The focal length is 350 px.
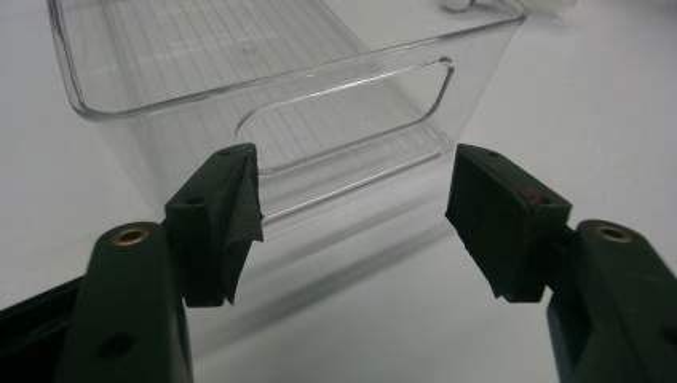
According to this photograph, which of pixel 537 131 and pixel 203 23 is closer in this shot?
pixel 537 131

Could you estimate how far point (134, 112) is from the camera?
0.085 meters

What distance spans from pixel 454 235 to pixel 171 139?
131 mm

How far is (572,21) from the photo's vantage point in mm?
303

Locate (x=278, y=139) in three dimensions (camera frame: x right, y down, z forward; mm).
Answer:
(-33, -29, 191)

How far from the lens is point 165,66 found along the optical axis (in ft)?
0.720

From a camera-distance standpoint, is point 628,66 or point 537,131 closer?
point 537,131

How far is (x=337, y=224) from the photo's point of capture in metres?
0.166

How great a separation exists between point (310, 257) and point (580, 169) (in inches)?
6.52

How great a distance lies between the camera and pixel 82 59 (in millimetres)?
217

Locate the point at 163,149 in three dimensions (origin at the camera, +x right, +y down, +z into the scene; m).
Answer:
(-0.049, -0.012, 0.097)

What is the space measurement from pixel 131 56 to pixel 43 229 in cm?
12.6

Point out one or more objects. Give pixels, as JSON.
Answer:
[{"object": "clear bin", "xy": [280, 88]}]

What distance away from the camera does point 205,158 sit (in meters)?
0.099

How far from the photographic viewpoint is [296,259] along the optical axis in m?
0.154

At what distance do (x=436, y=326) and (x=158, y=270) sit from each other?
4.54 inches

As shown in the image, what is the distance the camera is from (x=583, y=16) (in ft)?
1.017
